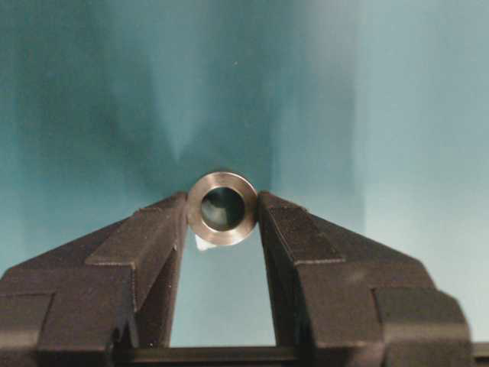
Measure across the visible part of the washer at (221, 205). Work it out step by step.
Physical size ≈ 2.5 cm
Edges: (215, 172), (229, 244)
Size in pixels = √((229 - 215)² + (244 - 172)²) = 73 px
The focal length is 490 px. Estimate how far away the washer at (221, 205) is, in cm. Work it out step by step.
Distance = focal length × physical size / size in pixels = 490 × 2.5 / 73 = 16.8 cm
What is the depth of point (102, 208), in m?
0.158
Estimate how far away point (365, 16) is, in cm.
15.0
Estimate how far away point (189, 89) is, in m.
0.152
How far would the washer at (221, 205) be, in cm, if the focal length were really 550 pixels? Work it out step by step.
Distance = focal length × physical size / size in pixels = 550 × 2.5 / 73 = 18.8 cm
